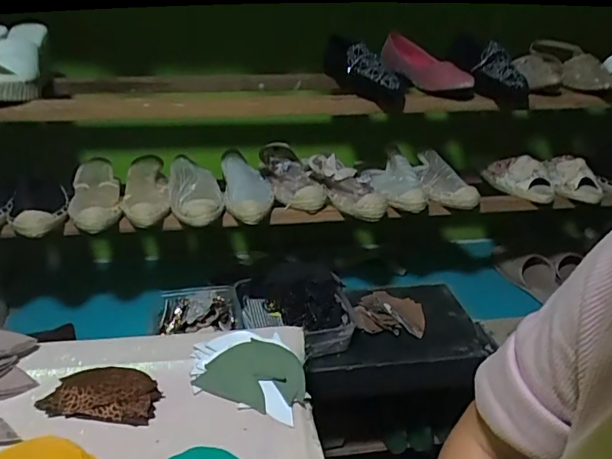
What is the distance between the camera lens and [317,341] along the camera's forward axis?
86.5 centimetres

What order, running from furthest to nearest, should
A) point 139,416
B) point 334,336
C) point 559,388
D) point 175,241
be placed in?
point 175,241 → point 334,336 → point 139,416 → point 559,388

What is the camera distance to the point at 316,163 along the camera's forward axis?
88.6 cm

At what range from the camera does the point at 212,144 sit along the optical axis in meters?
1.037

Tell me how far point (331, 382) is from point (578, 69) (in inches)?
27.23

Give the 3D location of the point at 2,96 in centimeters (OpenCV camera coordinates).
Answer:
(-42.1, -18.4, 68.4)

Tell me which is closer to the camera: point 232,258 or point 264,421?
point 264,421

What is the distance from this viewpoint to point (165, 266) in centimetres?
119.4

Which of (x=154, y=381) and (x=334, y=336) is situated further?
(x=334, y=336)

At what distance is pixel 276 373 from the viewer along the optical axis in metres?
0.656

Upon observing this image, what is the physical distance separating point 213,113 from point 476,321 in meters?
0.647

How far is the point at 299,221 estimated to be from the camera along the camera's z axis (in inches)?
34.35

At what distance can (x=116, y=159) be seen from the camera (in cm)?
107.5

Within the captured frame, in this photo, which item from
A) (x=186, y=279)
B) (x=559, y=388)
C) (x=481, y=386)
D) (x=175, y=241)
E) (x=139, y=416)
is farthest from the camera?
(x=186, y=279)

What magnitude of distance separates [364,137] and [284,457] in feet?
2.687

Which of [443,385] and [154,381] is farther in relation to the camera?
[443,385]

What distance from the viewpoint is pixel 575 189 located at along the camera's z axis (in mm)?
919

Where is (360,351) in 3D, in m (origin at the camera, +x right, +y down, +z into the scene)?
(0.099, 0.221, 0.893)

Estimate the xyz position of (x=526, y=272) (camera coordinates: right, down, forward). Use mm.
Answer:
(507, 98, 1131)

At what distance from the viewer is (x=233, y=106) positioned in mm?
758

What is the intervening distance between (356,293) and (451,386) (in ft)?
0.863

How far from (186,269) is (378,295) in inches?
18.98

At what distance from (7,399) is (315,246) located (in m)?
0.751
